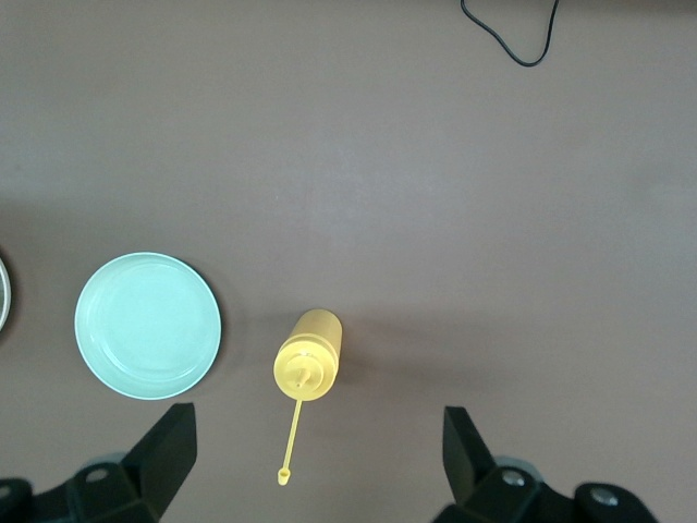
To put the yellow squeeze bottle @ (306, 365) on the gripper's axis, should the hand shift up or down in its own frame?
Move down.
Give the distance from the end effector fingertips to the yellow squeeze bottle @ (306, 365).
That's about 238 mm.
